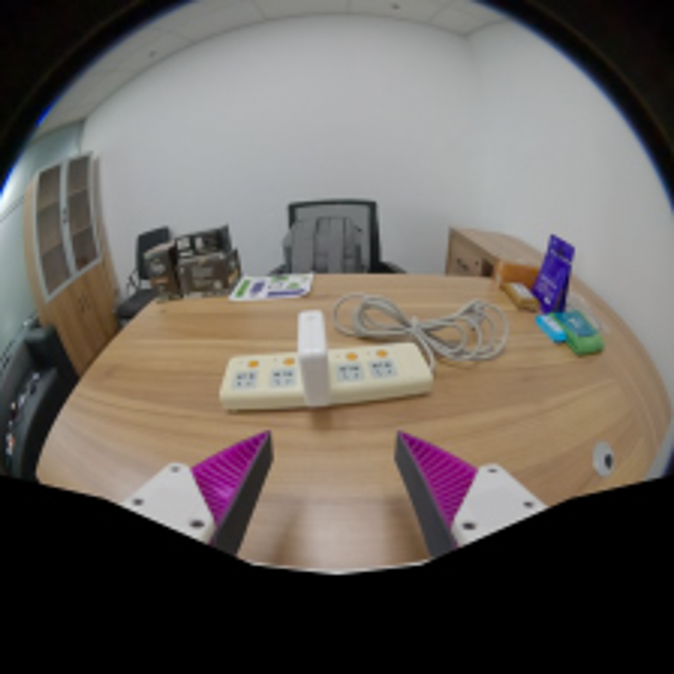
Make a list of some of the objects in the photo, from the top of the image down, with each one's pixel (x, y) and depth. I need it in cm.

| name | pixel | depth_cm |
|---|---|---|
| black office chair | [353, 221] | 110.1 |
| black box | [215, 239] | 52.7 |
| gray backpack | [332, 245] | 100.9 |
| wooden cabinet | [470, 251] | 106.4 |
| brown box | [160, 263] | 53.8 |
| brown box | [218, 272] | 56.6 |
| brown box | [507, 272] | 58.6 |
| white printed paper | [284, 284] | 63.8 |
| black office chair | [139, 293] | 160.6 |
| blue packet | [546, 323] | 43.1 |
| white power adapter | [311, 326] | 27.0 |
| coiled gray cable | [479, 338] | 35.7 |
| white power strip | [359, 374] | 32.1 |

